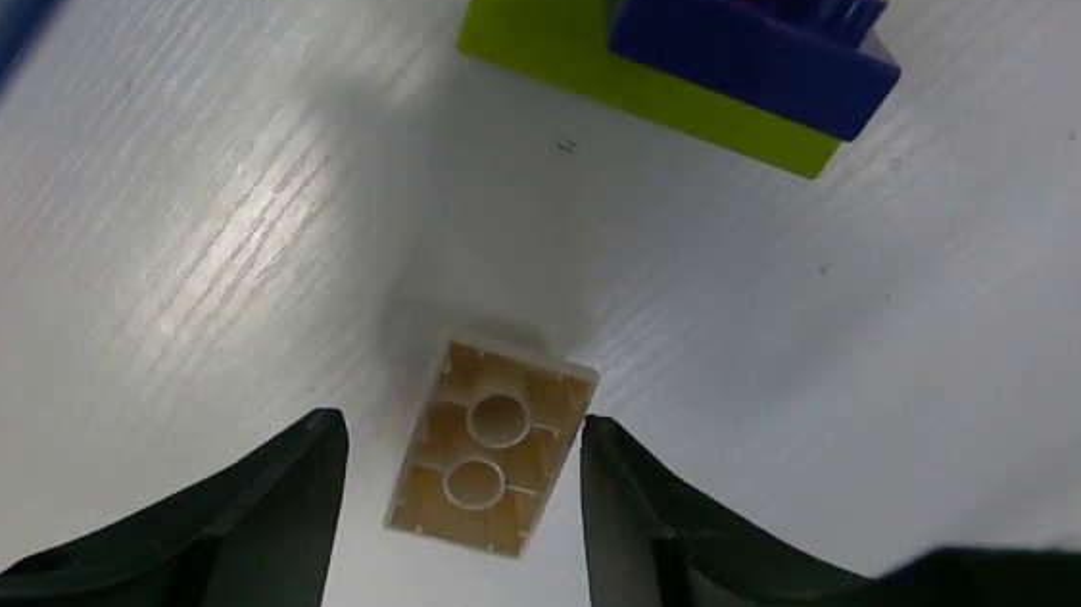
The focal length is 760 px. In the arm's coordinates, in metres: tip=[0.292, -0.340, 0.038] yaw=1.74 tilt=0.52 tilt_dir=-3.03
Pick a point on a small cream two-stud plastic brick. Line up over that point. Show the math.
Small cream two-stud plastic brick: at (488, 448)
Where the gripper would land: (453, 425)
Error right in the picture ≈ 0.007 m
Error up in the picture ≈ -0.006 m
Picture right, in the arm's axes = (cos(yaw), sin(yaw)) = (cos(1.74), sin(1.74)) = (-0.168, 0.986)
Picture up, in the arm's axes = (-sin(yaw), cos(yaw)) = (-0.986, -0.168)
Move = error right · picture right + error up · picture up = 0.007 · (-0.168, 0.986) + (-0.006) · (-0.986, -0.168) = (0.005, 0.008) m
Goal = tip + move = (0.292, -0.340) + (0.005, 0.008) = (0.297, -0.332) m
Length of the move = √(0.005² + 0.008²) = 0.009 m
Lined up already (within 0.02 m)? 0.009 < 0.02, so yes
